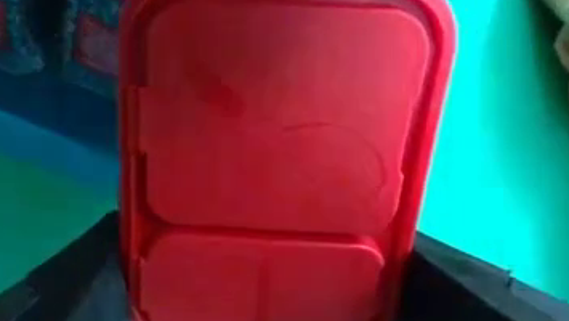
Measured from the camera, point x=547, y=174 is 32 centimetres away.
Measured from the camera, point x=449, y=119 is 30 centimetres away.
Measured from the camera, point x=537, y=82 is 34 centimetres away.
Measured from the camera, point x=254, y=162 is 8 centimetres away.
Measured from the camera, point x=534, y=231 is 31 centimetres away.
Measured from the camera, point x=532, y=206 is 31 centimetres away.
